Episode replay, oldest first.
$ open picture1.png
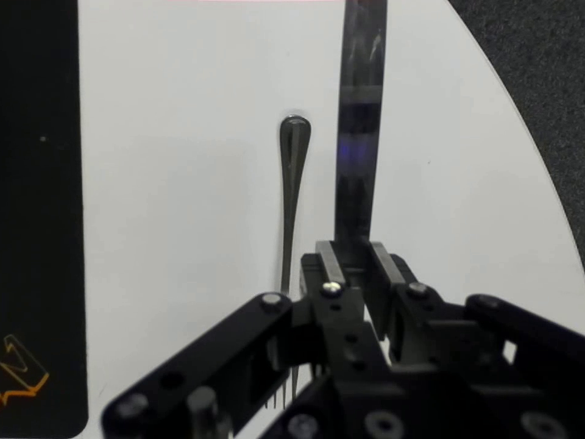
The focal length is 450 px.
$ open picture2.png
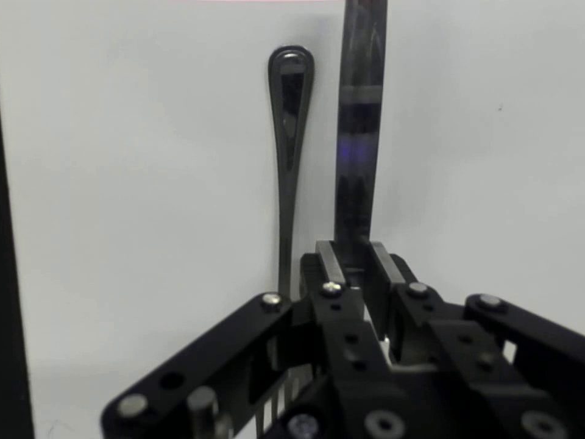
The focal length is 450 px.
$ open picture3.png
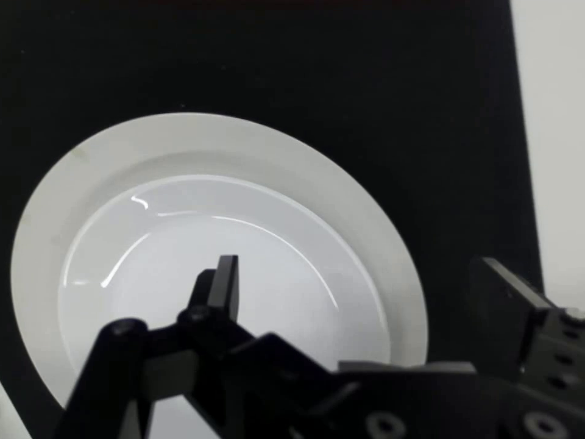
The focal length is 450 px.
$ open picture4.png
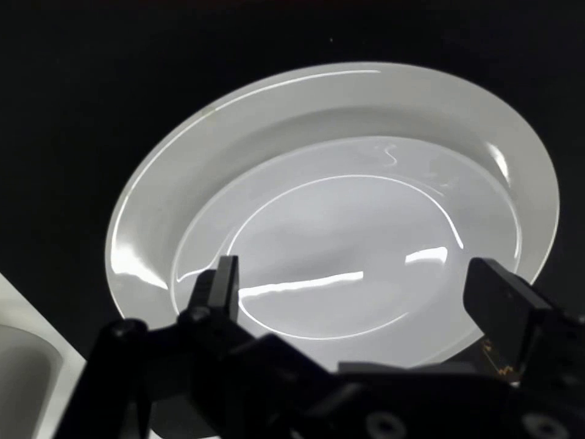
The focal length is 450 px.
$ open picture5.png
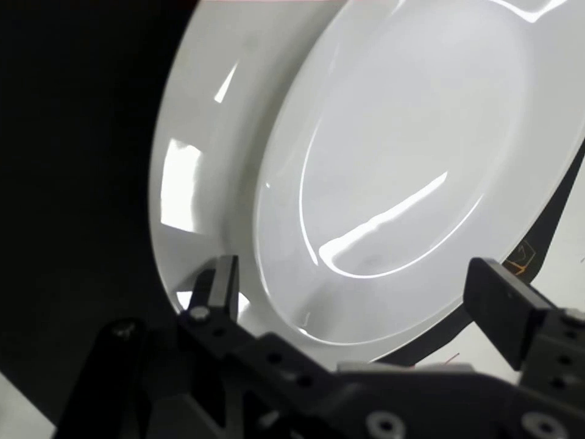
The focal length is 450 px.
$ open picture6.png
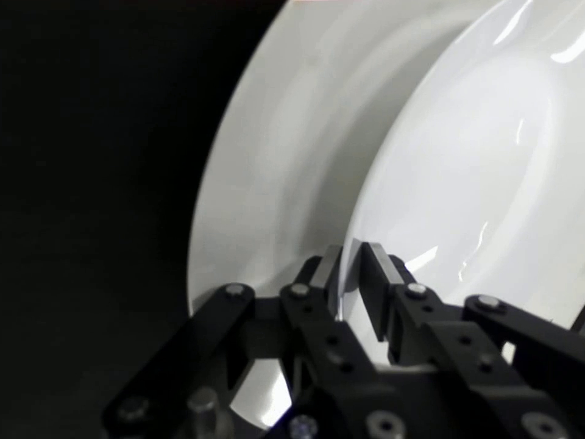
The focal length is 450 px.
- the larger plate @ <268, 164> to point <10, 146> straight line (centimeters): 7.4
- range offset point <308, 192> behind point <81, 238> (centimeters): 2.9
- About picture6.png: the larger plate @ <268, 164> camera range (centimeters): 14.8
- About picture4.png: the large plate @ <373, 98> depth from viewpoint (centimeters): 18.1
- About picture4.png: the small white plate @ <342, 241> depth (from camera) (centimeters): 24.9
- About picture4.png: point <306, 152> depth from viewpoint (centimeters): 19.7
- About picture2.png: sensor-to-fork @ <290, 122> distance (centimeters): 19.2
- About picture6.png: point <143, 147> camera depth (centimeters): 13.4
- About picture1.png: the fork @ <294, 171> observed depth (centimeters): 27.4
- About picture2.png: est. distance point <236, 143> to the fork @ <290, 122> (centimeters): 2.5
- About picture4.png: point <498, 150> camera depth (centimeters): 20.6
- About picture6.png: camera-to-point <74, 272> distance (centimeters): 13.9
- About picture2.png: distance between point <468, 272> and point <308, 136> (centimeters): 9.8
